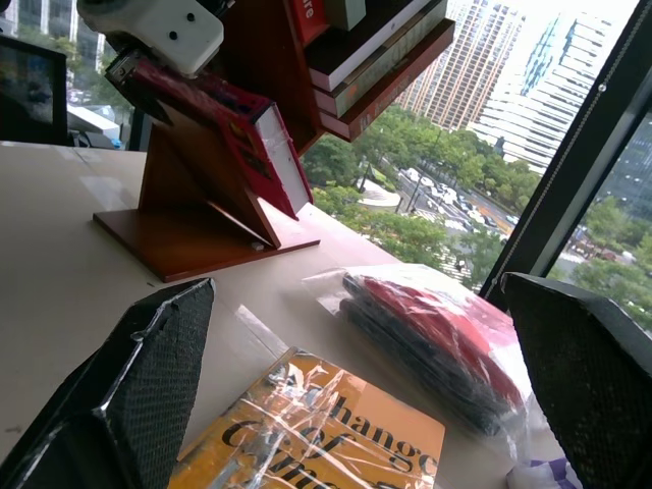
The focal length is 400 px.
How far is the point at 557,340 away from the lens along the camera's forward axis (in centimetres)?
7.9

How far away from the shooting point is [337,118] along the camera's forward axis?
0.366m

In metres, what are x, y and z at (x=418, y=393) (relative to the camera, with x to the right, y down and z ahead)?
(0.090, 0.138, 0.369)

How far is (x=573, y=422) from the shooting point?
0.073m

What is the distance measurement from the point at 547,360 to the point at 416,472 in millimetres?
197

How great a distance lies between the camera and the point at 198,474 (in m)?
0.204

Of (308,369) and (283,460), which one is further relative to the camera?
(308,369)

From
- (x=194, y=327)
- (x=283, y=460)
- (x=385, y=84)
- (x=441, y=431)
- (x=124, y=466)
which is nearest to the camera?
(x=124, y=466)

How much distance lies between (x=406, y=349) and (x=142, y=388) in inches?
13.46

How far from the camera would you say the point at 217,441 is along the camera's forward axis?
224 millimetres

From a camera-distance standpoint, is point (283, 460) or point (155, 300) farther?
point (283, 460)

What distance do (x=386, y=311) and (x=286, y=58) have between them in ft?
0.820

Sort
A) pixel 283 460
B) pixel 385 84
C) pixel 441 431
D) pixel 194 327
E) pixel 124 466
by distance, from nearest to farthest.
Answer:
pixel 124 466, pixel 194 327, pixel 283 460, pixel 441 431, pixel 385 84

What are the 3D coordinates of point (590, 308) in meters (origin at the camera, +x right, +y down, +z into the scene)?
(0.048, 0.011, 0.071)

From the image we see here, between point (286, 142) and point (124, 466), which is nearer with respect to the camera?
point (124, 466)

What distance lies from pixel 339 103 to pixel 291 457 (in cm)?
27.7

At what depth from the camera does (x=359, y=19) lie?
1.060 ft

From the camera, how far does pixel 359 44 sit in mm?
334

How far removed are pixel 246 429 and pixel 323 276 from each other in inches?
11.11

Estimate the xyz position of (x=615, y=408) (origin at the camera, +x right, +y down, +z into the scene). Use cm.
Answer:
(4.7, 2.6, 6.3)

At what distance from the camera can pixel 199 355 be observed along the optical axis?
9.1 centimetres

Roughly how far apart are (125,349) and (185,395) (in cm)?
2.3

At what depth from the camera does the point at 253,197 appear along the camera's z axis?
439 mm
